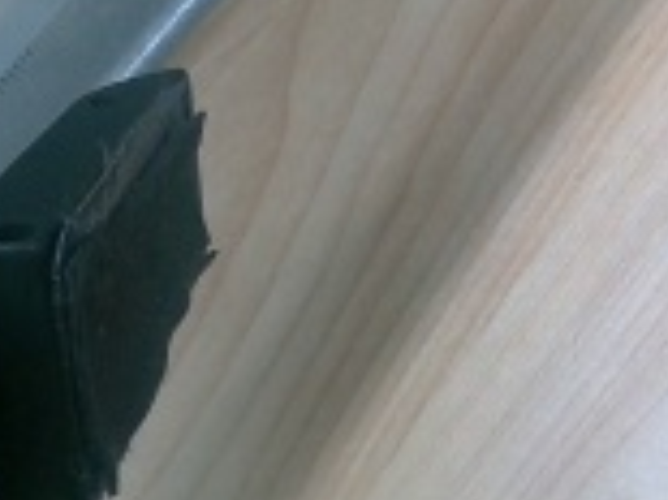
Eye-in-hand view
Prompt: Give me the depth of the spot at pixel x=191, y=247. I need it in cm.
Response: 11.1 centimeters

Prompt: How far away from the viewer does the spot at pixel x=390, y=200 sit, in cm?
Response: 22.0 centimeters

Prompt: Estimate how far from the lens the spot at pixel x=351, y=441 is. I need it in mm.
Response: 211 millimeters

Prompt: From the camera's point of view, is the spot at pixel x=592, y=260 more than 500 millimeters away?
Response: No

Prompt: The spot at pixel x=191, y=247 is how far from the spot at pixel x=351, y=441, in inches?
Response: 4.3 inches

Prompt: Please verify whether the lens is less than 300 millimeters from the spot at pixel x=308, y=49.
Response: Yes

